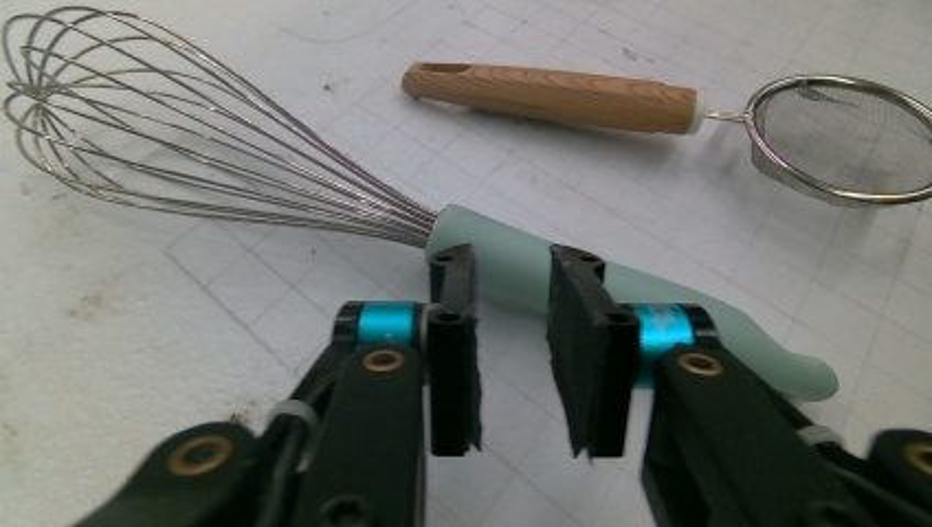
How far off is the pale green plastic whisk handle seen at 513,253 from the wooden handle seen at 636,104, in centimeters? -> 8.6 cm
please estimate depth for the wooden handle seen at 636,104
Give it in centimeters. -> 18.2 cm
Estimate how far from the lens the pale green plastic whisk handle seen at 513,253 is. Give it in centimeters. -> 14.5 cm
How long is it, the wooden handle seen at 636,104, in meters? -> 0.119 m
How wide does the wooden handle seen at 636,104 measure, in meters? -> 0.019 m
